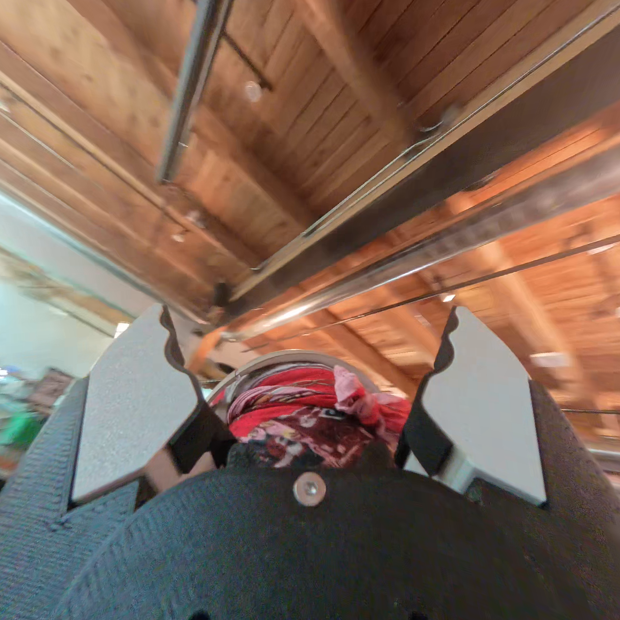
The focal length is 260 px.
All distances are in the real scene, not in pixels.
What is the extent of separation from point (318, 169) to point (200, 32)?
121.5 centimetres

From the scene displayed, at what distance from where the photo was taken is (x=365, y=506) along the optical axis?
4.8 centimetres

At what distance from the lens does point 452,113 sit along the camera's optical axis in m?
1.732

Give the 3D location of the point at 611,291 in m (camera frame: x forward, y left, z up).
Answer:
(2.395, -2.778, 0.168)

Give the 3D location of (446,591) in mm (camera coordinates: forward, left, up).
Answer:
(39, -20, -42)

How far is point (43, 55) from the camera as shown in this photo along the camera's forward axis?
246.7 cm

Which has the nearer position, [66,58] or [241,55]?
[241,55]

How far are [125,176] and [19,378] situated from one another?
3531mm

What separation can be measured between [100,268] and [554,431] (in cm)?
543.8

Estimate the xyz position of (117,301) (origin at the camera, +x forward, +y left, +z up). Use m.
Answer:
(4.304, 3.187, 0.142)

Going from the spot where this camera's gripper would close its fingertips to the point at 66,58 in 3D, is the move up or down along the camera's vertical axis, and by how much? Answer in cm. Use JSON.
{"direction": "up", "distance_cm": 233.3}

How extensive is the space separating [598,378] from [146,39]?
6.025 metres

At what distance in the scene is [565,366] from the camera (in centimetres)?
284.9

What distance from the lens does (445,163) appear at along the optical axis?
4.720 ft

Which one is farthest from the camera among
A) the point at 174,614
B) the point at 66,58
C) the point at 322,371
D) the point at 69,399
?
the point at 66,58

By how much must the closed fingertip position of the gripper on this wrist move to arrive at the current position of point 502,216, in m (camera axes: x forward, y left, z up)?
(1.333, -1.094, 0.521)

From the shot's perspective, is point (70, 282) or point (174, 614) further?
point (70, 282)

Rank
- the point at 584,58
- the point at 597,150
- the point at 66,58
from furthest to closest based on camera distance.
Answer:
the point at 66,58, the point at 597,150, the point at 584,58

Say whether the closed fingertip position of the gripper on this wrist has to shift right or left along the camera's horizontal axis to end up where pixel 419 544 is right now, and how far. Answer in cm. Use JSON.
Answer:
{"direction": "right", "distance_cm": 1.8}

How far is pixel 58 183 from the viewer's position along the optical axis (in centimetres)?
341.7

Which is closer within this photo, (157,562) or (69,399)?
(157,562)

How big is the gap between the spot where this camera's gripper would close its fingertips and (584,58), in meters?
1.786

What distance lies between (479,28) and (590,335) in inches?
123.98

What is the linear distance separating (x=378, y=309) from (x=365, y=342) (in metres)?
1.577

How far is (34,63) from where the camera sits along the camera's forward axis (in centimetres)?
256.1

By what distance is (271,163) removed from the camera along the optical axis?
261.6 centimetres

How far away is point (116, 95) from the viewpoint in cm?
261.8
